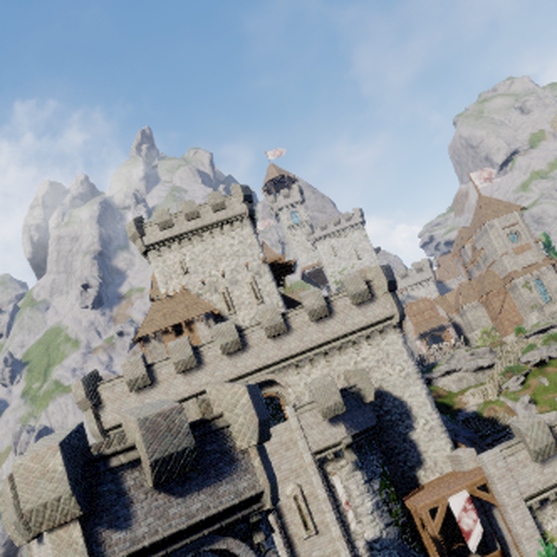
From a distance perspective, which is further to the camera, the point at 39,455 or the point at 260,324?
the point at 260,324

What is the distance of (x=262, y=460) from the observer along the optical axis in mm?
16135

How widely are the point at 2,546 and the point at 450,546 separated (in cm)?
7016

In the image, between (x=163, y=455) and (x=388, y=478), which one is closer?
(x=163, y=455)

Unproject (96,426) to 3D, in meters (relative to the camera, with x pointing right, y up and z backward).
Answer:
(-10.76, -9.00, -33.19)

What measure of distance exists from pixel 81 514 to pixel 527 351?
59.5m

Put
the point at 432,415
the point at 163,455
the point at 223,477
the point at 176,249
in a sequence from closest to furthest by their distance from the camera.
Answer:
the point at 163,455 → the point at 223,477 → the point at 432,415 → the point at 176,249

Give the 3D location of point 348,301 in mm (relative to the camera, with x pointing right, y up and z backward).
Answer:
(4774, -1600, -35501)

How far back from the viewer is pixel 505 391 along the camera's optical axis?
195ft

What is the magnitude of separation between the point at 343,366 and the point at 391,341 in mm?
3667

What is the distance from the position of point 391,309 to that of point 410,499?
11.8 m

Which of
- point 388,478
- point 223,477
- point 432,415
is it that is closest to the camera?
point 223,477

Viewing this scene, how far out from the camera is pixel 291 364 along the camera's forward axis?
3469 cm

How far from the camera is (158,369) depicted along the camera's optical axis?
3441 cm

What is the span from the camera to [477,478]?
27.2m

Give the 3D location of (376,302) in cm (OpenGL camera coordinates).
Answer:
(669, -172, -3544)

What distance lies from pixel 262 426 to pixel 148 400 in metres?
19.2

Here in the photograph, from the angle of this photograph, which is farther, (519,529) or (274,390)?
(274,390)

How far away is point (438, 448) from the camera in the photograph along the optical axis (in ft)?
108

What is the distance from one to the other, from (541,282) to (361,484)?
54.6 m

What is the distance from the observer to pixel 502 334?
74.1 meters

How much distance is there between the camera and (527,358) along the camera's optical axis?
60.9m

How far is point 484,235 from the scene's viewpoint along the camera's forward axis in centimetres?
7576
